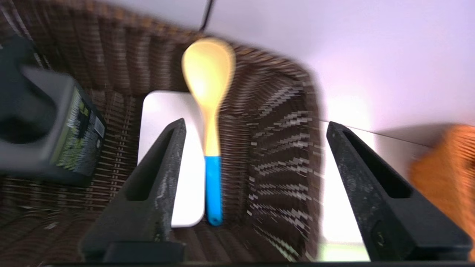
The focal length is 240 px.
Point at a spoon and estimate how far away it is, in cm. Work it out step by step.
Position in the image: (208, 59)
Endpoints: (208, 38), (208, 221)
Size in the image = 221 - 38 = 183 px
Physical size: about 18.2 cm
Depth = focal length * physical size / size in the image = 240 * 18.2 / 183 = 23.9 cm
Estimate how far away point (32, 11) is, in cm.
18.4
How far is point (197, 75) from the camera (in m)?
0.22
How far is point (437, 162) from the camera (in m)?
0.31
